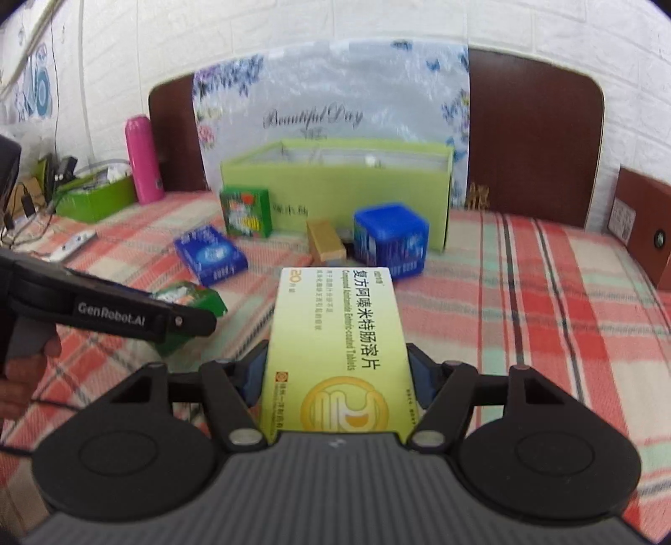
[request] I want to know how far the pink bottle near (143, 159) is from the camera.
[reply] approximately 54 centimetres
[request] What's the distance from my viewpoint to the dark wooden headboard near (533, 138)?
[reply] approximately 35 centimetres
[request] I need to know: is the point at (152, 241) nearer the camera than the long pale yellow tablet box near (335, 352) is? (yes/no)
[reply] no
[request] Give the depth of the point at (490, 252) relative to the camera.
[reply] approximately 32 centimetres
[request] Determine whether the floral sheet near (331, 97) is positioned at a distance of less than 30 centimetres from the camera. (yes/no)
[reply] no
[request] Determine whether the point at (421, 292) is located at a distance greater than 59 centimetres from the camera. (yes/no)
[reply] no
